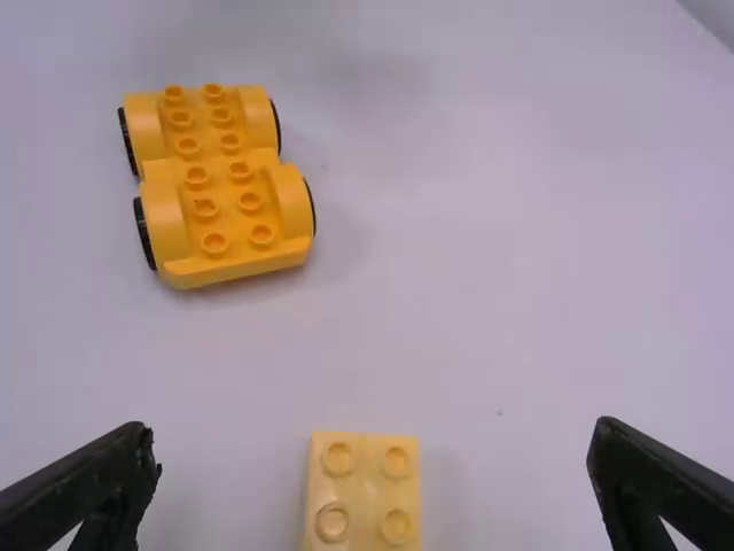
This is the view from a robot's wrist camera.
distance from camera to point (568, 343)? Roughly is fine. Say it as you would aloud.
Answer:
Nineteen centimetres
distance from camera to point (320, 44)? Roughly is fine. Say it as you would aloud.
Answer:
Twenty-seven centimetres
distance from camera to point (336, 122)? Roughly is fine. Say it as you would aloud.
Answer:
Twenty-three centimetres
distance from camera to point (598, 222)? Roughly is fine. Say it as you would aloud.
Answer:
Twenty-four centimetres
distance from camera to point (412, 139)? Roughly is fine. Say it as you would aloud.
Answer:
Twenty-four centimetres
